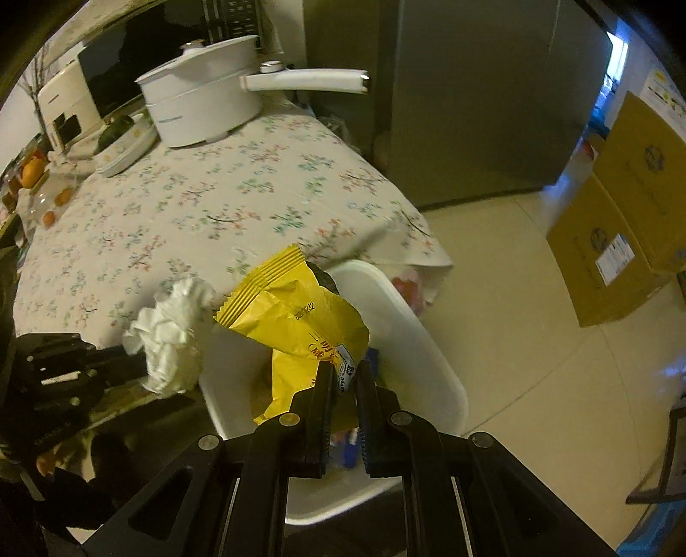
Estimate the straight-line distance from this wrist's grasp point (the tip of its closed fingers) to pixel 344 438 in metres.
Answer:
0.216

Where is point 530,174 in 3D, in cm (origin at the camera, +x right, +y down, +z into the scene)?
(62.0, -42.4, 64.5)

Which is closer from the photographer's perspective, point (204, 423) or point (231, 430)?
point (231, 430)

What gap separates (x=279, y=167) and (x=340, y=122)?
1.316 feet

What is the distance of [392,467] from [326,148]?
14.71 inches

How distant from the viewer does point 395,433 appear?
0.072m

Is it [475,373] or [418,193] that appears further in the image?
[418,193]

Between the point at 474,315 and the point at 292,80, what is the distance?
58.0 centimetres

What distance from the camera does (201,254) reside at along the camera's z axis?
239 millimetres

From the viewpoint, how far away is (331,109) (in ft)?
1.990

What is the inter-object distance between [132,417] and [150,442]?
0.082m

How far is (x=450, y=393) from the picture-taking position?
0.231 m

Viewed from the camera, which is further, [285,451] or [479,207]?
[479,207]

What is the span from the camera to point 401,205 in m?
0.267

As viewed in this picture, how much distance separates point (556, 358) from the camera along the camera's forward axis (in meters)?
0.490

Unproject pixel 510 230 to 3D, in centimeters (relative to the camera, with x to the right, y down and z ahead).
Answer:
(50.4, -21.6, 66.7)

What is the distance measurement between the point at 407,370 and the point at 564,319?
571mm

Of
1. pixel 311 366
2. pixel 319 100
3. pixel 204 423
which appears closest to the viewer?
pixel 311 366

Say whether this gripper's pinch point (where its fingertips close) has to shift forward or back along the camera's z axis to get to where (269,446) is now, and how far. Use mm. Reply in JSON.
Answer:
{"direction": "back", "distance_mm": 66}

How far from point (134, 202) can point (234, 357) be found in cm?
29.9

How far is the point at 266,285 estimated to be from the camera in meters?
0.113

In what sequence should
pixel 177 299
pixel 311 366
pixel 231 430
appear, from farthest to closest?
1. pixel 231 430
2. pixel 177 299
3. pixel 311 366

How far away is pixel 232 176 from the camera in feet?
0.993

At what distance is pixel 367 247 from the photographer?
0.882 feet

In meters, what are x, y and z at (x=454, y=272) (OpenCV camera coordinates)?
(0.263, -0.069, 0.595)

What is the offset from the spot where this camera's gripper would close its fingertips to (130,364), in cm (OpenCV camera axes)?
(-14.4, 0.6, 0.1)

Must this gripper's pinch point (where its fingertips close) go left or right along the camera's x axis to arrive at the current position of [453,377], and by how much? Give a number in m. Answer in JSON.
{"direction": "right", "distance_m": 0.103}
